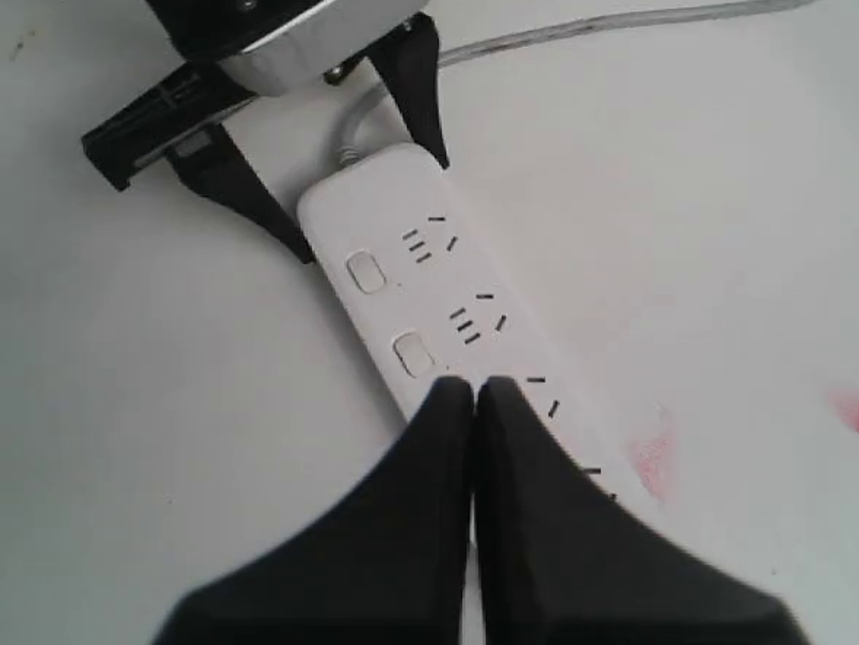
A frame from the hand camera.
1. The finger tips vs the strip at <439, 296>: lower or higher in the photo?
lower
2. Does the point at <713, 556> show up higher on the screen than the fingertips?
no
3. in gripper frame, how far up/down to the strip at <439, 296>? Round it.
down by 5 centimeters
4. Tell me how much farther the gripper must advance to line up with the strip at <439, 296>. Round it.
18 centimeters
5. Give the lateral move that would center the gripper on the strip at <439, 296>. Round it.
left by 1 centimeter
